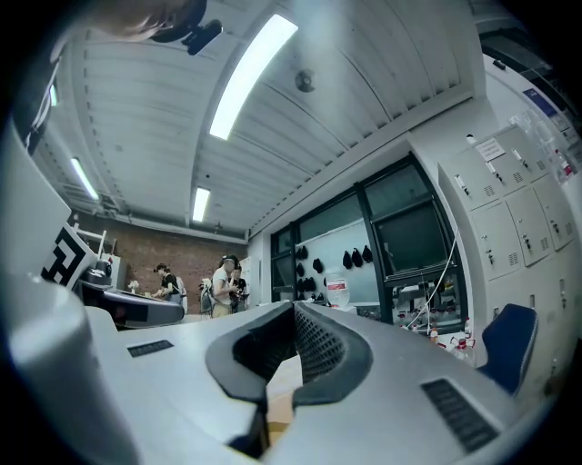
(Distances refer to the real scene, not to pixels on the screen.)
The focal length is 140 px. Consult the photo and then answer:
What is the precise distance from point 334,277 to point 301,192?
90.39 inches

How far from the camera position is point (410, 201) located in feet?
5.776

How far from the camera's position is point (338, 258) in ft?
8.969

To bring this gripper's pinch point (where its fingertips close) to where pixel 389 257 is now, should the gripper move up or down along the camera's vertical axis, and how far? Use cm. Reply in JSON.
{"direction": "down", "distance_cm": 33.1}

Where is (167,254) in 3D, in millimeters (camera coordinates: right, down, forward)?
(-4488, 713, 3897)

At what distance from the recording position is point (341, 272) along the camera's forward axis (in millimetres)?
1776

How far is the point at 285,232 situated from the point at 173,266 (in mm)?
4271

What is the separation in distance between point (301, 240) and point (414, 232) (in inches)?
110.48

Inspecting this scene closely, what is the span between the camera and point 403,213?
6.236 feet

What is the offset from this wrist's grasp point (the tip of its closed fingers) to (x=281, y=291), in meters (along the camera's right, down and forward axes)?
(-0.377, 1.741, 4.090)

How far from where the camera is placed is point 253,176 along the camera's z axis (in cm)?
287.6

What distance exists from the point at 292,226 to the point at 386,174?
2854 mm

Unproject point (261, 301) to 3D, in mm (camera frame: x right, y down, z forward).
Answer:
(-1062, 2199, 4253)

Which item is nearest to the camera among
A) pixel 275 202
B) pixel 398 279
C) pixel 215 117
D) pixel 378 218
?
pixel 215 117

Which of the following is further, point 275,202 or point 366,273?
point 275,202

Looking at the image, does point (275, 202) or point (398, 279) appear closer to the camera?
point (398, 279)

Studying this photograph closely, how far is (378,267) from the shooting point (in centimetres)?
195.4

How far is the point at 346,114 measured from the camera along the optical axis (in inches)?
66.63

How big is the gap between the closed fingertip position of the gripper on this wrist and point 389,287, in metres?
2.438

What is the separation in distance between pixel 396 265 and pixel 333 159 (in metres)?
2.338

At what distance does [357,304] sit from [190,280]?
208.94 inches

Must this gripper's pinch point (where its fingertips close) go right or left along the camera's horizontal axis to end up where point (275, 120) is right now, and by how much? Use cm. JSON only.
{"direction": "left", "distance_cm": 27.7}

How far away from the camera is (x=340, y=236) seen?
279.9 cm

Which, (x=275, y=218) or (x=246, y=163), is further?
(x=275, y=218)

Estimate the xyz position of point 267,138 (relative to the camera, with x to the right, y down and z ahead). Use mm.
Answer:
(-438, -1646, 2053)

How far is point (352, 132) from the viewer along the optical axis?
1.982 meters

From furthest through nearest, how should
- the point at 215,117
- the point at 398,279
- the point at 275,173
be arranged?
the point at 275,173 > the point at 398,279 > the point at 215,117
